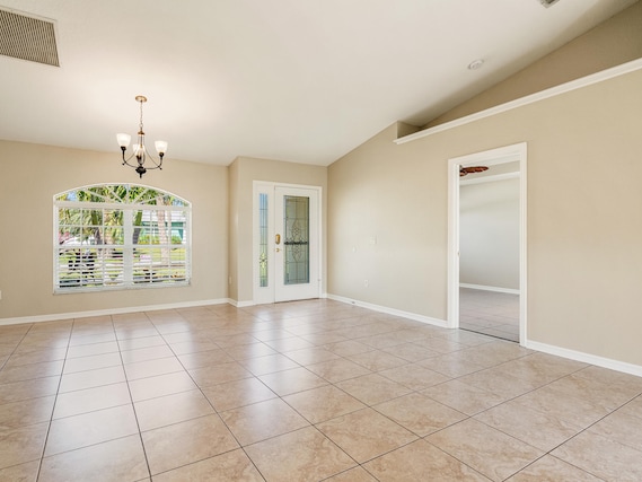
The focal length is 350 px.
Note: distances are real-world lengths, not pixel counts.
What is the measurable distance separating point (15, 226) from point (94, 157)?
1.44 m

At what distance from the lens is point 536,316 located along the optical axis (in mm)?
3861

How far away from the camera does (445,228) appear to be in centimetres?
480

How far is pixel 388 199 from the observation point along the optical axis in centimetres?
567

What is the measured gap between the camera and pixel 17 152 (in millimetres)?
4960

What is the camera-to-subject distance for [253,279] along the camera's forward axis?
20.6 ft

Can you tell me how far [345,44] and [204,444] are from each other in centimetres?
370

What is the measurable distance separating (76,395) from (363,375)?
231 centimetres

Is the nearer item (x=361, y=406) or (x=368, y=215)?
(x=361, y=406)

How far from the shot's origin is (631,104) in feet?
10.5

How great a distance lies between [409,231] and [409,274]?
2.11 feet

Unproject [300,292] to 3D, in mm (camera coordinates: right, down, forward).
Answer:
(-394, 1000, 6819)

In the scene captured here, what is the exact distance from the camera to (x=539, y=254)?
12.6 feet

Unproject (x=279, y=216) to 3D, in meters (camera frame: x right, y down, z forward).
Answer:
(-0.78, -0.46, 6.55)

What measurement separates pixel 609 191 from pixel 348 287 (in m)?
4.10

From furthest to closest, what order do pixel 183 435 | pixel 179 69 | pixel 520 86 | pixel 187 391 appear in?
pixel 520 86 → pixel 179 69 → pixel 187 391 → pixel 183 435

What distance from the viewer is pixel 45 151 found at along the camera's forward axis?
5.13 m

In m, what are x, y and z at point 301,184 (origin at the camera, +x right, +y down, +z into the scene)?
(-0.37, -1.08, 6.76)

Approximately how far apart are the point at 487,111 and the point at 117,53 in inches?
159

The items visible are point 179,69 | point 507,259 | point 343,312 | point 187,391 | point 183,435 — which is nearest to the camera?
point 183,435

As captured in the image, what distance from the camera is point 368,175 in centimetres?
607
